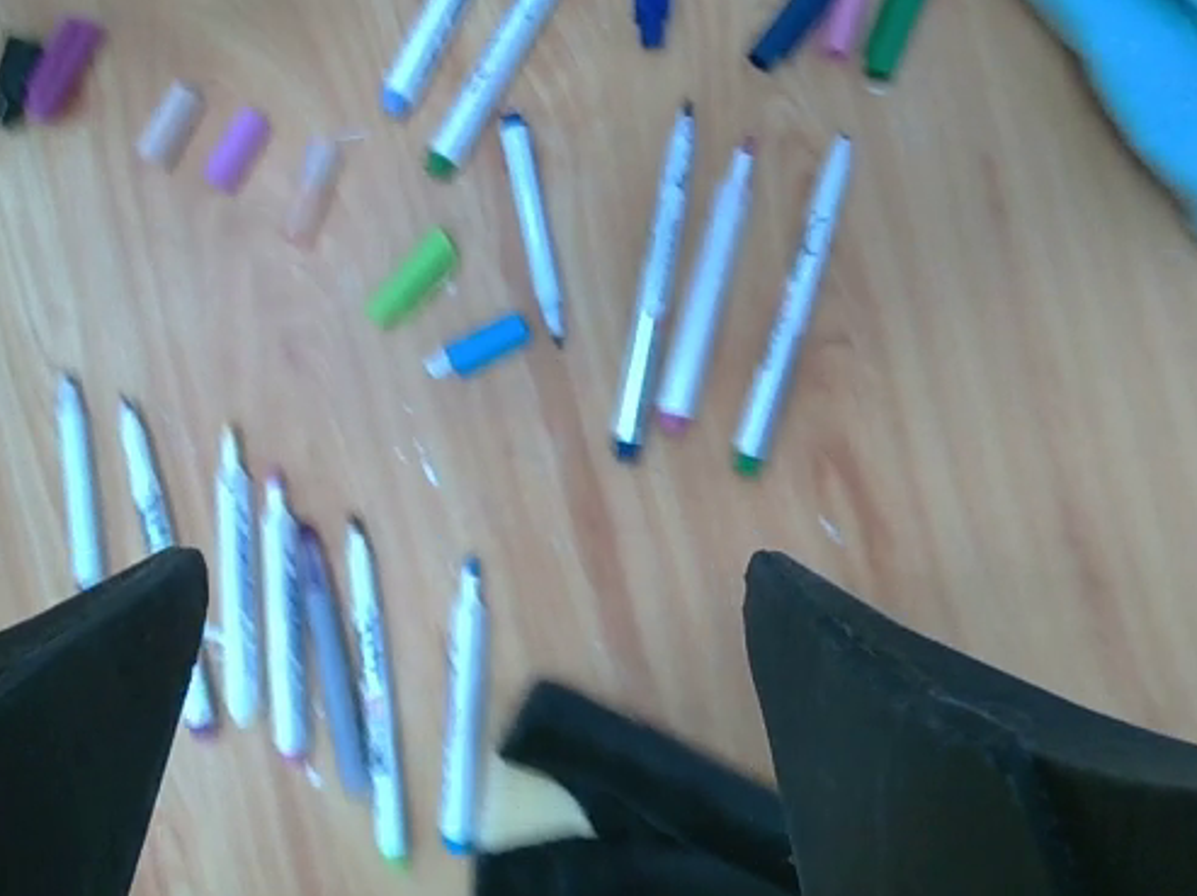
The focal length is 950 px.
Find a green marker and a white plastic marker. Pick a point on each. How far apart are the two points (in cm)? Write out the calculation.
Green marker: pixel (426, 268), depth ~ 34.8 cm
White plastic marker: pixel (766, 401), depth ~ 34.6 cm
Gap in the image plane ~ 13.4 cm
Depth gap = 34.8 - 34.6 = 0.2 cm
Total distance = sqrt(gap in the image plane**2 + depth gap**2) = sqrt(13.4**2 + 0.2**2) = 13.4 cm
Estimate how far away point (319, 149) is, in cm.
35.2
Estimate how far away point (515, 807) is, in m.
0.354
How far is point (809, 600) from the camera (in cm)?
11.8
